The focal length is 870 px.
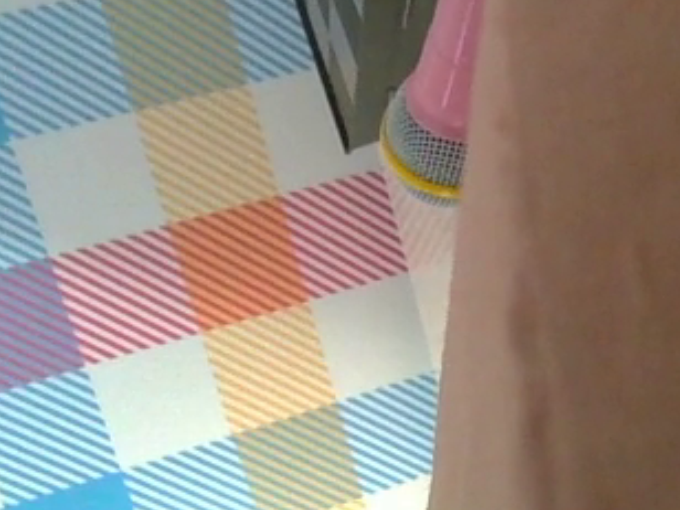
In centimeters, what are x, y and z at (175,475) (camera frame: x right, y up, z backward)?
(-12.7, -17.4, -70.2)

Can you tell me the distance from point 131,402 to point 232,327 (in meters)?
0.095

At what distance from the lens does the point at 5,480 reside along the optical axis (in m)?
0.684

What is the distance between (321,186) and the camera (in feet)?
2.255

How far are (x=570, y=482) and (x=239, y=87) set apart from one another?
0.632 metres

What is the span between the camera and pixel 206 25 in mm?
660

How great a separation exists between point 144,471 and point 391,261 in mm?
253

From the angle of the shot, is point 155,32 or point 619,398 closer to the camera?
point 619,398

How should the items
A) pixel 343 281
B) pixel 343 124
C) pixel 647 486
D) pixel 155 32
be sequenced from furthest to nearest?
pixel 343 281 > pixel 155 32 > pixel 343 124 > pixel 647 486

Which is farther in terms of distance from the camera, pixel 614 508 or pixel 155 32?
pixel 155 32

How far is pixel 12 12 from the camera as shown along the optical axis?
2.103 feet

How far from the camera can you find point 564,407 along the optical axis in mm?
64

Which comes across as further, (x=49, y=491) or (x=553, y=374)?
(x=49, y=491)

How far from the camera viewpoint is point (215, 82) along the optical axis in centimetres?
66.6

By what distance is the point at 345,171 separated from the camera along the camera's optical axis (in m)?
0.688

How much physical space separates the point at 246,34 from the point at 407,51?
314 mm

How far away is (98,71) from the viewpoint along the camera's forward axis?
654 millimetres

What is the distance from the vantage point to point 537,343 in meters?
0.068

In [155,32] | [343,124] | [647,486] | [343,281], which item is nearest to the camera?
[647,486]

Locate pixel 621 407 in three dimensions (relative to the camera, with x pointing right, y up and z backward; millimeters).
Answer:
(21, -11, -61)

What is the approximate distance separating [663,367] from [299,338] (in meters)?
0.644

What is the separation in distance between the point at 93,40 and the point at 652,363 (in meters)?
0.643

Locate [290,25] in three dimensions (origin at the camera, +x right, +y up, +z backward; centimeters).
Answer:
(-3.6, 17.5, -66.8)
